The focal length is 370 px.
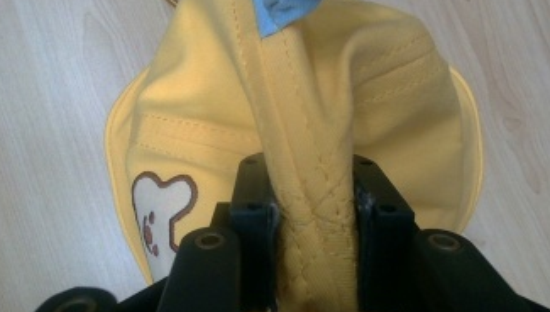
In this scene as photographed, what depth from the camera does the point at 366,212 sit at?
82 mm

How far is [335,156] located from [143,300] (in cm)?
5.2

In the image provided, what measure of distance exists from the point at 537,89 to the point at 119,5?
335mm

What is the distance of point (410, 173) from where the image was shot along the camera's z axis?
154mm

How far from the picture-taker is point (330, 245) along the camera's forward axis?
8.6 cm

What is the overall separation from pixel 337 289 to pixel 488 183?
0.839 ft

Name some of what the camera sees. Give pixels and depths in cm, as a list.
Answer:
- yellow hat (300,134): 8.8 cm

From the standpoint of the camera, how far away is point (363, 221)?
8.4 cm

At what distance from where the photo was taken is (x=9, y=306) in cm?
25.3

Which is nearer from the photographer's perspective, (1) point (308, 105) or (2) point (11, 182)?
(1) point (308, 105)

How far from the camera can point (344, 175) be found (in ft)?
0.29

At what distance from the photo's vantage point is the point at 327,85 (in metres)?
0.10

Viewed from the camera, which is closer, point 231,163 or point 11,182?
point 231,163

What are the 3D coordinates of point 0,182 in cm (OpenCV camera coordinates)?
(-19.9, 1.9, 26.0)

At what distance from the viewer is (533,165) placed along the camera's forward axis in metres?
0.29

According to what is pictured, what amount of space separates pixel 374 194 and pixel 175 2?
250 millimetres

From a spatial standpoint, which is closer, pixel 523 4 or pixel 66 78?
pixel 66 78

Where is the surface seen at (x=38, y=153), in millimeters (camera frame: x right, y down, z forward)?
(-173, -2, 264)
